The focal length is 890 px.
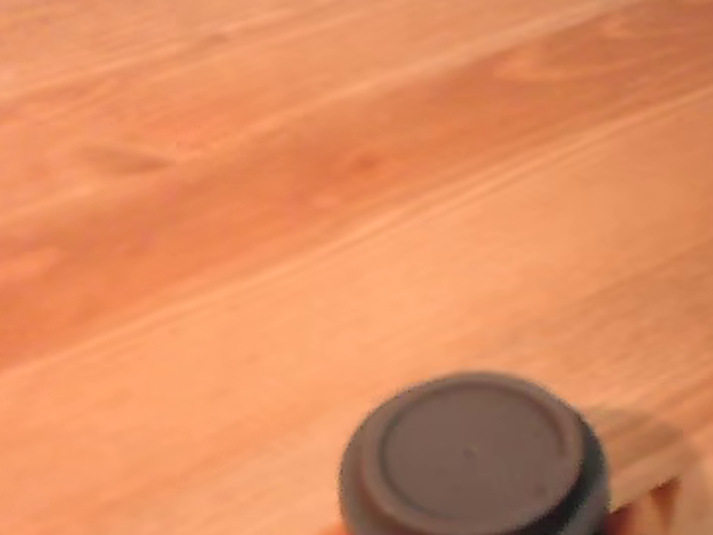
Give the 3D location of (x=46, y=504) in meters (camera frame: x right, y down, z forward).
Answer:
(-0.057, 0.044, 0.168)

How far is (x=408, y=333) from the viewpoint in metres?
0.190

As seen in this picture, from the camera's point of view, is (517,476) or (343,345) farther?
(343,345)

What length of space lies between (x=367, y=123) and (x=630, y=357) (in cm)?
10.2

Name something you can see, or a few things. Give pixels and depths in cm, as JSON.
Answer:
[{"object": "capsule", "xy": [472, 492], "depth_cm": 9.9}]

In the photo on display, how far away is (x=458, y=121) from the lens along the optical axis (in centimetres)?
24.3

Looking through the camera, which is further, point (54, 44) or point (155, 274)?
point (54, 44)

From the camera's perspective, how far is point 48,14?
0.981 feet

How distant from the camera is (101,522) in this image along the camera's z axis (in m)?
0.164

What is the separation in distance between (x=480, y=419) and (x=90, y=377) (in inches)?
4.24

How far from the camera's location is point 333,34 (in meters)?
0.279

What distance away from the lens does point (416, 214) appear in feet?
0.712

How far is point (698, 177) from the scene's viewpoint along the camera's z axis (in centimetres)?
21.8

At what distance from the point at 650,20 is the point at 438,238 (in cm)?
11.4

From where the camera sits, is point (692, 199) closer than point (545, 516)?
No

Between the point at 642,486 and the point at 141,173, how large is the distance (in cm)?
14.8

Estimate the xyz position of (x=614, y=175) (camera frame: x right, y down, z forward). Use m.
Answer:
(0.064, -0.023, 0.221)

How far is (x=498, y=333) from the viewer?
18.8 centimetres
